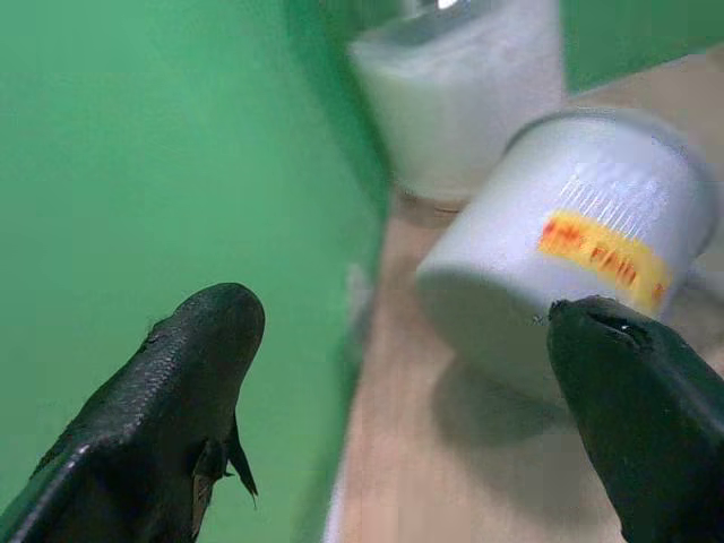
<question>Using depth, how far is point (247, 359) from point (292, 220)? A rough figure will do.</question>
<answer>about 13cm</answer>
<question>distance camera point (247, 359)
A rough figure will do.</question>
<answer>about 9cm</answer>
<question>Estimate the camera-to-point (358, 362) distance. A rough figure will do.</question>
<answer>about 24cm</answer>
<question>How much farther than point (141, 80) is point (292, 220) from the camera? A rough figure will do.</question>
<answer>about 6cm</answer>
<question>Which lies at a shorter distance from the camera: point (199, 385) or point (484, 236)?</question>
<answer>point (199, 385)</answer>
